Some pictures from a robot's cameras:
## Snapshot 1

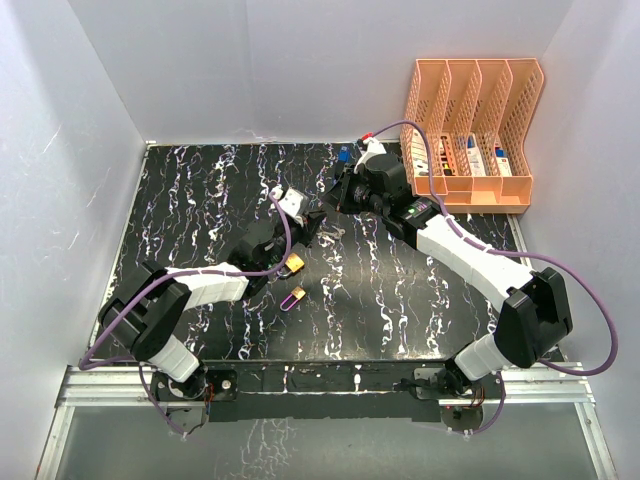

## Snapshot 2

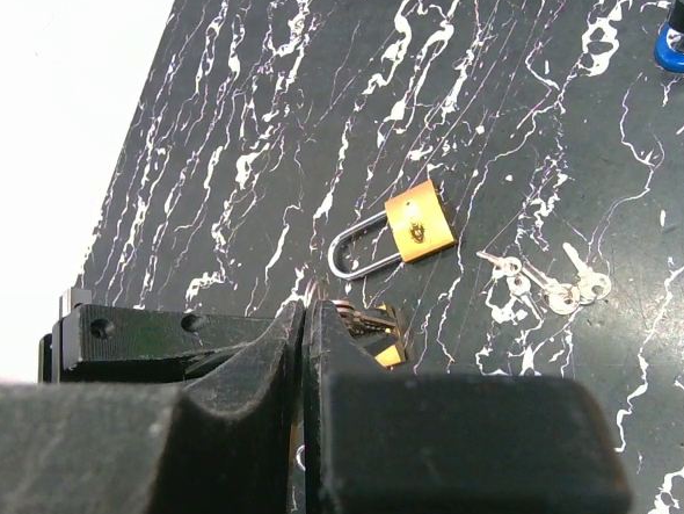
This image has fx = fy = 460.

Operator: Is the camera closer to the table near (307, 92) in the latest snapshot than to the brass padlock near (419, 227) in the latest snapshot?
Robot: No.
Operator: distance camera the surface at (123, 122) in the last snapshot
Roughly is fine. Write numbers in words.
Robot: Twenty-six inches.
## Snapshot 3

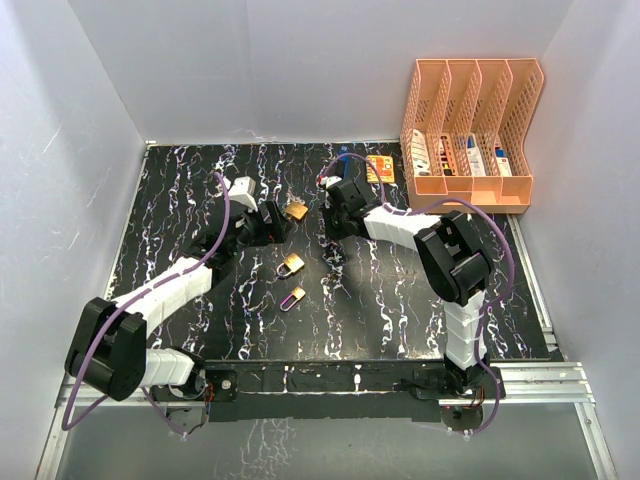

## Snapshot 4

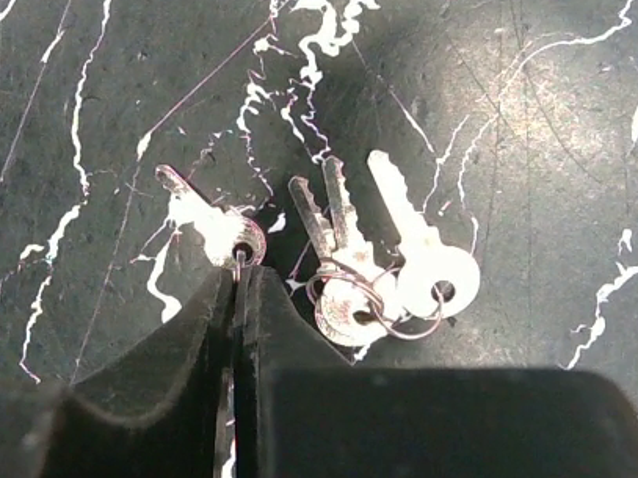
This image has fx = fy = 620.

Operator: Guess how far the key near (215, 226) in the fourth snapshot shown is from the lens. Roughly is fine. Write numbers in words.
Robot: Six inches.
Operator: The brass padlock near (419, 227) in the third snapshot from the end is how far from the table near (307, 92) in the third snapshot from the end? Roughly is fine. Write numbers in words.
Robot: Eight inches.
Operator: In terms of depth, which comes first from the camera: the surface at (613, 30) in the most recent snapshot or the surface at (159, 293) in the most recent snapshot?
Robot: The surface at (613, 30) in the most recent snapshot.
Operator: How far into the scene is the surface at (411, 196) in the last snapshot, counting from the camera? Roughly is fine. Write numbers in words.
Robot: Six inches.
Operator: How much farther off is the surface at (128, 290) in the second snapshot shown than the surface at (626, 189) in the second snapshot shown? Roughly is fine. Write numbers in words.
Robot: Eleven inches.
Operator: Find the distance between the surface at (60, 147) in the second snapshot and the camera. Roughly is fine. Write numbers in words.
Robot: Twenty-four inches.
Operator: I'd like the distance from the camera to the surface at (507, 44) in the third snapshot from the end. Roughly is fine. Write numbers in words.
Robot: Fifteen inches.
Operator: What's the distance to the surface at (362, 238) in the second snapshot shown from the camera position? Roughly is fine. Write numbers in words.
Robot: Sixteen inches.
